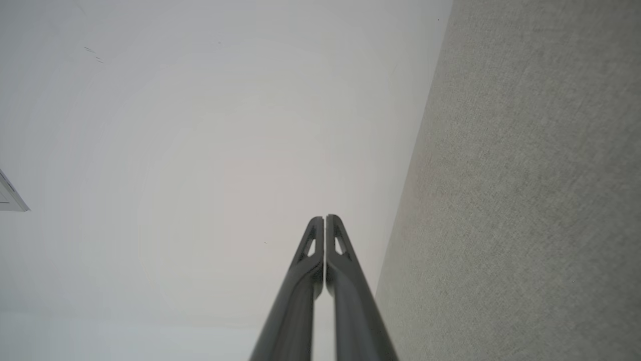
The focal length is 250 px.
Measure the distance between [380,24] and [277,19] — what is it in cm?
18.7

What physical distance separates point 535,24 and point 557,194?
11.4cm

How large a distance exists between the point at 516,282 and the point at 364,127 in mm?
411

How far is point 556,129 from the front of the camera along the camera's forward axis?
140 mm

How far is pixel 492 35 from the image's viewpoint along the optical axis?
0.20 m

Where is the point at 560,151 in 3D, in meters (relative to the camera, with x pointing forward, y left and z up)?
(0.138, -0.139, 0.016)

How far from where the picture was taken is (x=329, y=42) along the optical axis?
0.46 m

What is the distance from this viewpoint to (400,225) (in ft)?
1.39

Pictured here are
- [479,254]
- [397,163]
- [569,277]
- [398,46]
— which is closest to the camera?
[569,277]

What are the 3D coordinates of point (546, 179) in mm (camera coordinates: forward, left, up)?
(147, -138, 0)

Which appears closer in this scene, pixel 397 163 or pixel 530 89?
pixel 530 89

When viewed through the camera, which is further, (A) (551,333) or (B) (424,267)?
(B) (424,267)

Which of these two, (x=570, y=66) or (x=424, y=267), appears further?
(x=424, y=267)

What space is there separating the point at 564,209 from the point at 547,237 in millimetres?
20

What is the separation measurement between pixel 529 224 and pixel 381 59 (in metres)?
0.41

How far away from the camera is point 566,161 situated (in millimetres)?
134

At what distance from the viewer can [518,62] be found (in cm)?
17.3

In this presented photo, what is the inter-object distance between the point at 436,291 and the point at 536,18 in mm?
258

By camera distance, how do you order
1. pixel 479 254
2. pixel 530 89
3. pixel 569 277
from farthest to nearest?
pixel 479 254 → pixel 530 89 → pixel 569 277

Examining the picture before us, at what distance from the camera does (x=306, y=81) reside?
483mm

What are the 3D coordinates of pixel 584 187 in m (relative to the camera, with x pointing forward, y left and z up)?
(0.124, -0.139, -0.004)

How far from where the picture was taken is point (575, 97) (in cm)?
12.9

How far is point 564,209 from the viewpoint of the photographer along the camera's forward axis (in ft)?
0.44
